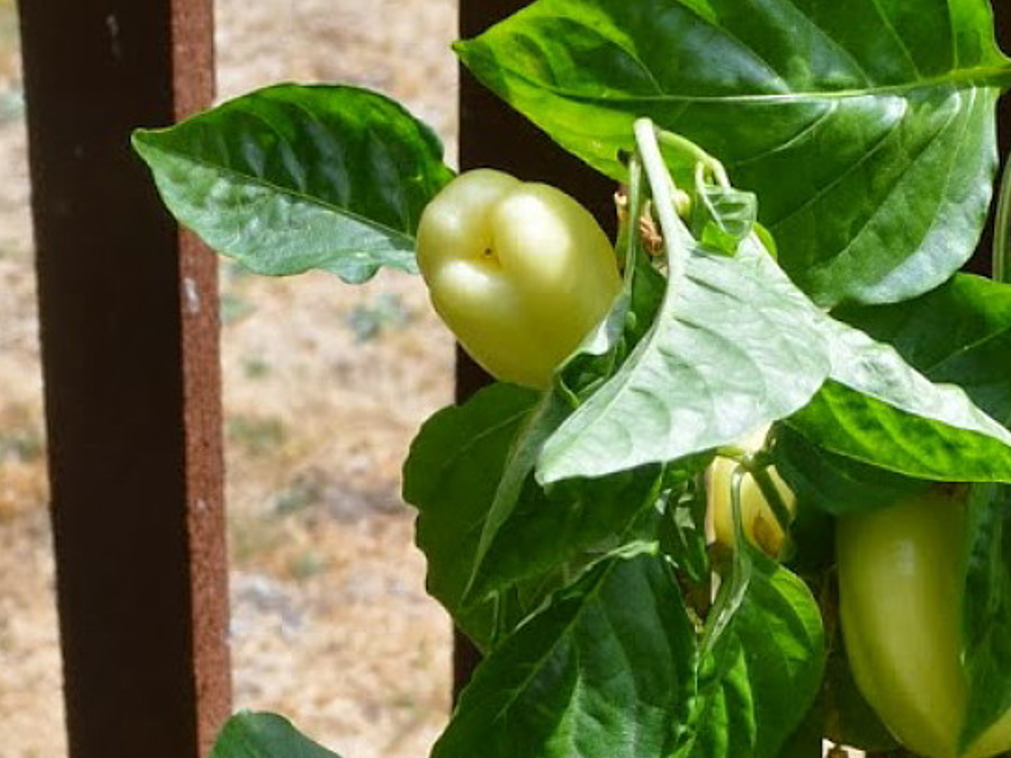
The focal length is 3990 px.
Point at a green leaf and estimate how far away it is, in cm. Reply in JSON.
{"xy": [783, 81], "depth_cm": 108.2}
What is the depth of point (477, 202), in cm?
107.6
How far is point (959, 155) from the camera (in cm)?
109.5
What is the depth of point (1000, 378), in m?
1.08
